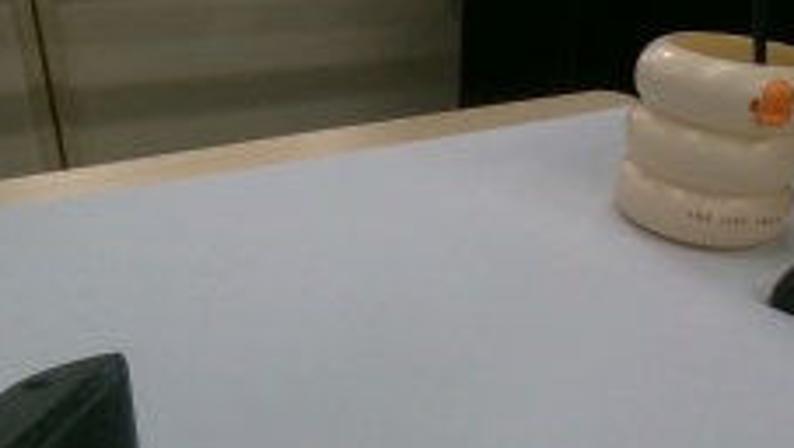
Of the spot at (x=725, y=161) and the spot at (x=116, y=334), the spot at (x=725, y=161) is higher.
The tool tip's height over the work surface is 10.8 cm.
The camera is 17.3 cm above the work surface.
